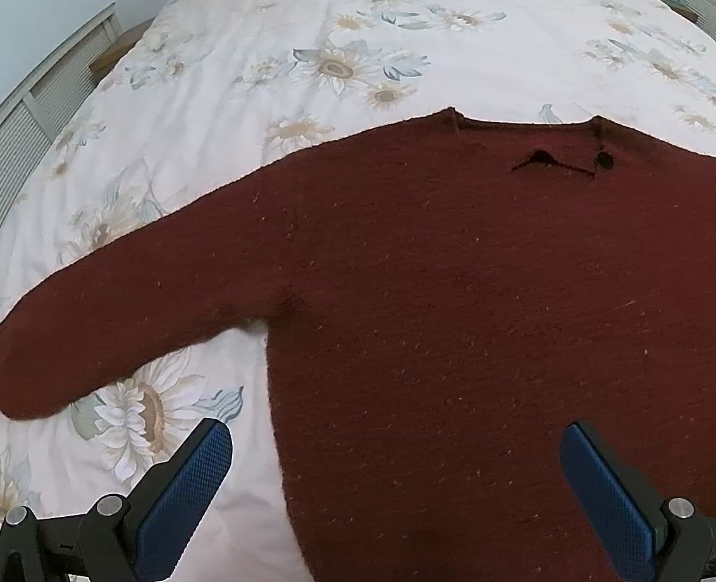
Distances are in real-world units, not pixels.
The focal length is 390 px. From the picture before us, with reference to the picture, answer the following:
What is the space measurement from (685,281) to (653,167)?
142 millimetres

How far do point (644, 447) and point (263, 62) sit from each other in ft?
2.213

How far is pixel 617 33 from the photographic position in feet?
1.672

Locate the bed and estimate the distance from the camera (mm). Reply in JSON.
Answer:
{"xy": [391, 9], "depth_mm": 609}

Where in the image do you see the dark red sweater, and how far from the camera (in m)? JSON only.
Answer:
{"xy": [486, 325], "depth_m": 0.261}

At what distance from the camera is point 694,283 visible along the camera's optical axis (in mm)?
245

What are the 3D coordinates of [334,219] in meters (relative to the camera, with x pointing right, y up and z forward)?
(-0.020, 0.060, 0.323)

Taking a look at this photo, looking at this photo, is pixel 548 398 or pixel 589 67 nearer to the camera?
pixel 548 398

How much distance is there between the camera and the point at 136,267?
0.332 meters

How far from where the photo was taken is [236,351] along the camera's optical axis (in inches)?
11.16

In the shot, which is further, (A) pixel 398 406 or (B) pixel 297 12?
(B) pixel 297 12

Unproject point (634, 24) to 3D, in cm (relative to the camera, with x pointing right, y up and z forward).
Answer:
(59.1, 61.3, 54.8)

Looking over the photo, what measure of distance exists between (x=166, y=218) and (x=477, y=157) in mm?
310

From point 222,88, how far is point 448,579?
2.071 feet

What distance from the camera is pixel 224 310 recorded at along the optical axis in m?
0.291

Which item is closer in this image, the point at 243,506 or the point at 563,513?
the point at 563,513

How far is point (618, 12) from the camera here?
0.584 metres

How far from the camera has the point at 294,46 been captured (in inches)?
21.67

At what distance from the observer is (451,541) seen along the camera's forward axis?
19.5 cm
